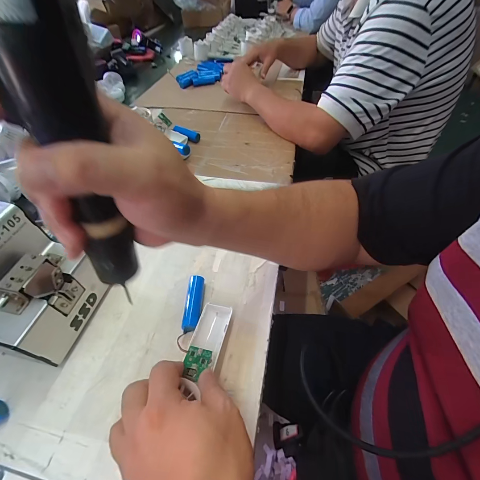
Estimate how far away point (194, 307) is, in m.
0.328
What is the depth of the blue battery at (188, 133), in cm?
60.6
